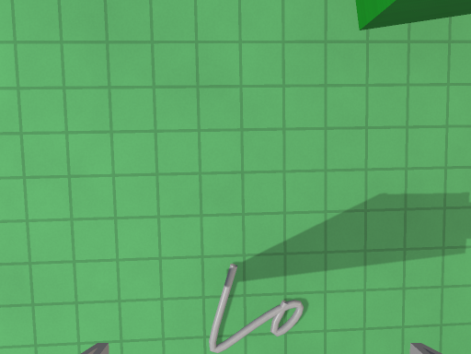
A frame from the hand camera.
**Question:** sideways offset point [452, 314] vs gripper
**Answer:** 94 millimetres right

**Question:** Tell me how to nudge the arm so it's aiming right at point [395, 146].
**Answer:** 64 millimetres right / 67 millimetres up

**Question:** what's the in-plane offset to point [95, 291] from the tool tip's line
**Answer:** 69 millimetres left / 3 millimetres up

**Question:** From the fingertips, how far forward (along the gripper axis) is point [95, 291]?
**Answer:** 39 millimetres

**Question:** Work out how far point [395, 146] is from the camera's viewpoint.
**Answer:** 154 millimetres

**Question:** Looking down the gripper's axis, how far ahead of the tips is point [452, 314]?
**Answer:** 47 millimetres

